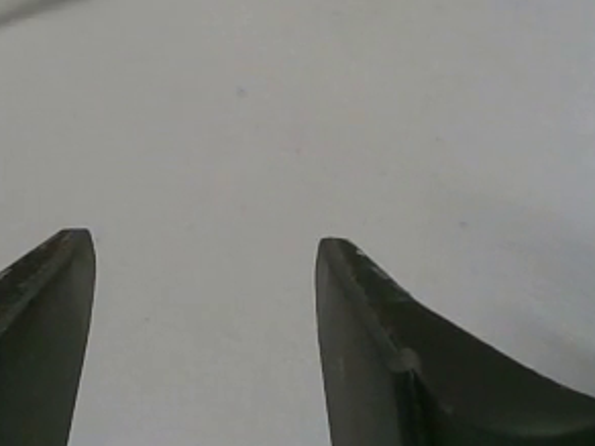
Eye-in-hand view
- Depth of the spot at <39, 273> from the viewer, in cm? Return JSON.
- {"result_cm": 11.7}
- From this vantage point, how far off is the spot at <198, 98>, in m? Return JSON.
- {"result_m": 0.353}
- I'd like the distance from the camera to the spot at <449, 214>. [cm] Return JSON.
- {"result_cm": 27.3}
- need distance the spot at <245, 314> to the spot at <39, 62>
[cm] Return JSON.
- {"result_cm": 20.9}
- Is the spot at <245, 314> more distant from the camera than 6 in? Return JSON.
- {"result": true}
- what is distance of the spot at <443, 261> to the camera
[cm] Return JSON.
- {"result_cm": 27.4}
